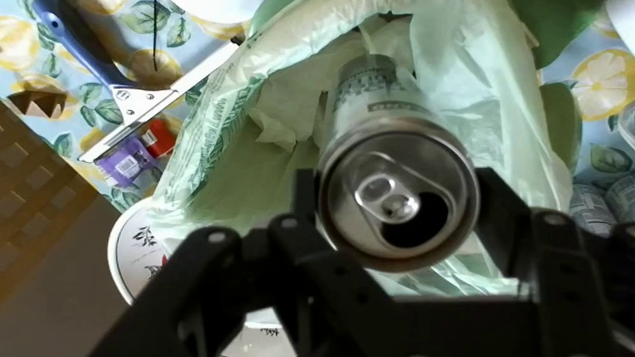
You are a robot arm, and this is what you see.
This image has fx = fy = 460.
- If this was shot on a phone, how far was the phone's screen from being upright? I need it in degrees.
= 52
